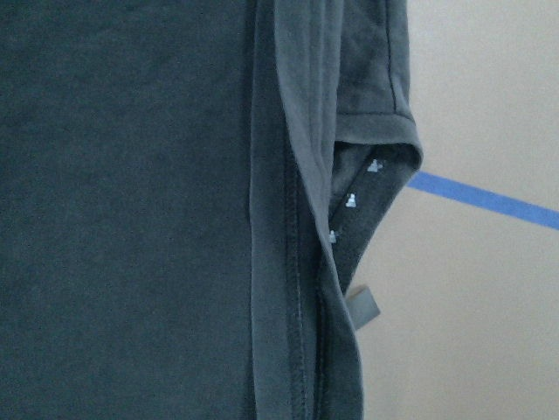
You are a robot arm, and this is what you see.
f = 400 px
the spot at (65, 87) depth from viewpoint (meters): 0.170
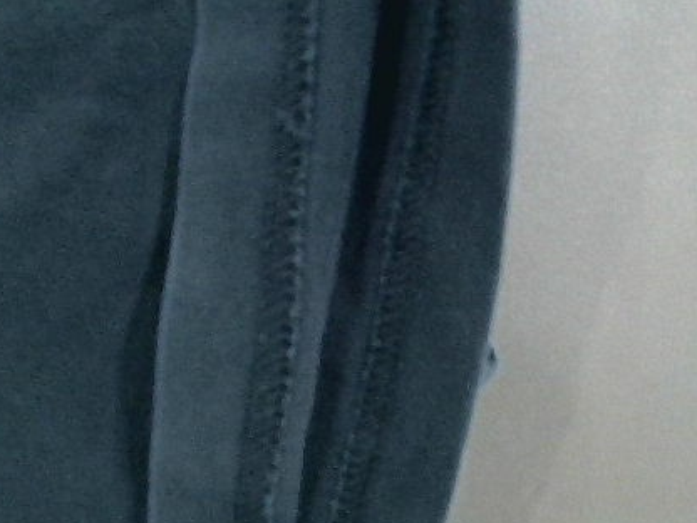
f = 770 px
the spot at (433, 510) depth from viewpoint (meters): 0.141
